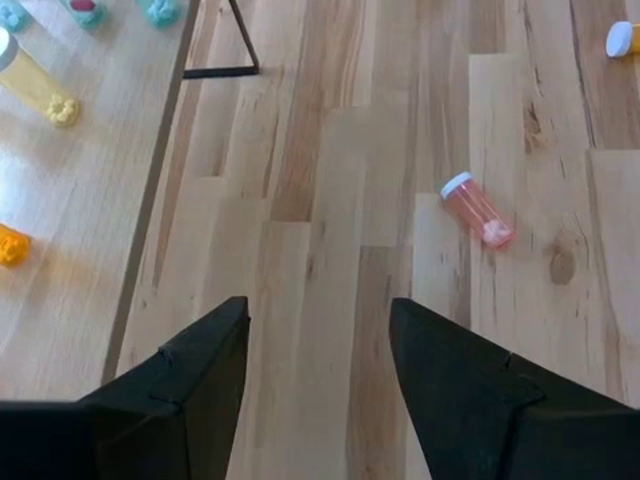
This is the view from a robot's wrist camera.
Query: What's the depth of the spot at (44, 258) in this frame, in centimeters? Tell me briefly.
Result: The spot at (44, 258) is at a depth of 24.0 centimeters.
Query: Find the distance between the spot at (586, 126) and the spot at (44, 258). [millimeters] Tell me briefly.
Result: The estimated distance from the spot at (44, 258) to the spot at (586, 126) is 414 millimeters.
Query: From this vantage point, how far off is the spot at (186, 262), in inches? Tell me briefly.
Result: The camera sees the spot at (186, 262) at a depth of 15.2 inches.
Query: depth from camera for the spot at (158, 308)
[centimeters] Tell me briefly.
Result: Along the camera's viewing axis, the spot at (158, 308) is 37.5 centimeters out.
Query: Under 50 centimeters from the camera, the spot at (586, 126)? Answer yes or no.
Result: Yes.
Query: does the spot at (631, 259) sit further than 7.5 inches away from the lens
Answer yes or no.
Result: Yes.
